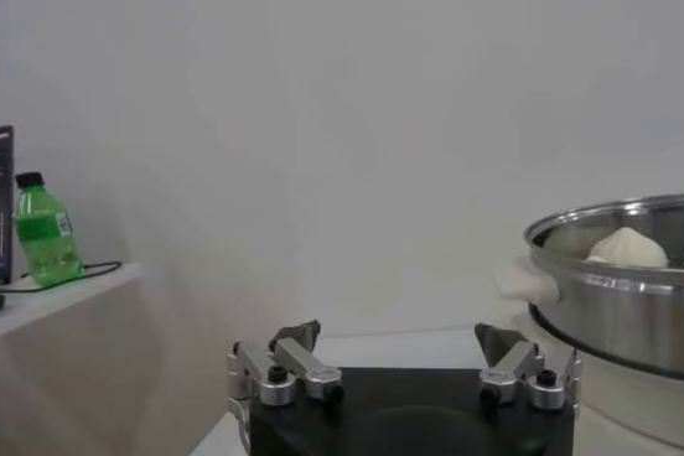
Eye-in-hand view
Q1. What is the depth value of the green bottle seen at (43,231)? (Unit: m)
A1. Somewhere near 0.592 m.

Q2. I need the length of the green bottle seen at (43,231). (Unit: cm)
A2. Roughly 16.6 cm at its longest.

